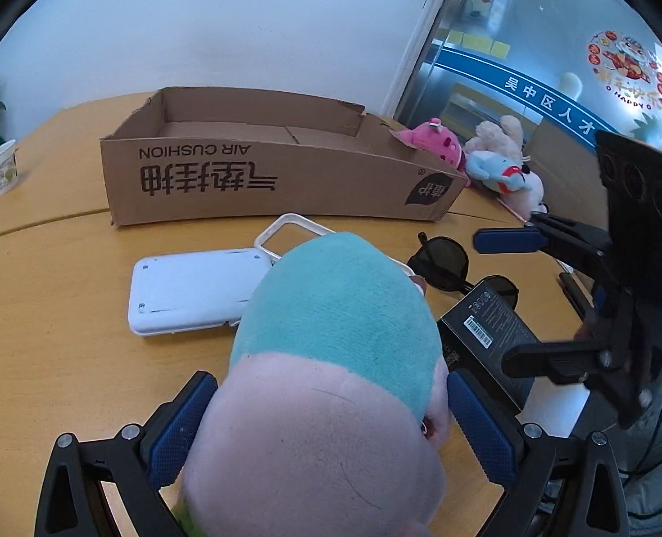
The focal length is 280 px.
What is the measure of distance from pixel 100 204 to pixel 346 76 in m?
1.04

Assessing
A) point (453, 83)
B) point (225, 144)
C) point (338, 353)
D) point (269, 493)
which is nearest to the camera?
point (269, 493)

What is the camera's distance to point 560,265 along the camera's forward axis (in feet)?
1.70

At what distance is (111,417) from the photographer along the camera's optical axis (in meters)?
0.10

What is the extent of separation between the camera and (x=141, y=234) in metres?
0.19

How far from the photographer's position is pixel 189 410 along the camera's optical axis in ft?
0.25

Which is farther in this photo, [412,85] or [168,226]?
[412,85]

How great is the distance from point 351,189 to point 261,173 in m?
0.09

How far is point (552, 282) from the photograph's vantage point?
1.348ft

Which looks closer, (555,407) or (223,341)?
(223,341)

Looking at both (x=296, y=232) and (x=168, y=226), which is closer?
(x=168, y=226)

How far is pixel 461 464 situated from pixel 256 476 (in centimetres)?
15.3

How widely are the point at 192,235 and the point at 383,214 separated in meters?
0.21

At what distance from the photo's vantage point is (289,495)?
53 millimetres

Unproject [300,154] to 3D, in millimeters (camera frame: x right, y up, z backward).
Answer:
(-26, 98, -225)

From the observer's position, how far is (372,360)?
85 millimetres

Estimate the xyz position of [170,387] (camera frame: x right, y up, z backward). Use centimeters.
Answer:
(-8.7, -6.3, -12.2)

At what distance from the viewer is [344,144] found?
0.48m

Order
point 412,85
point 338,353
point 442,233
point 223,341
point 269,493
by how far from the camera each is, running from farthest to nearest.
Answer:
point 412,85 > point 442,233 > point 223,341 > point 338,353 > point 269,493

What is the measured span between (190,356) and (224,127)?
0.39 meters

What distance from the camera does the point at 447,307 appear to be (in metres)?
0.24

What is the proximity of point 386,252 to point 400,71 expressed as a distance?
1.11 meters

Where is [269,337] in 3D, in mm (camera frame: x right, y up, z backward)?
(-21, -23, -90)
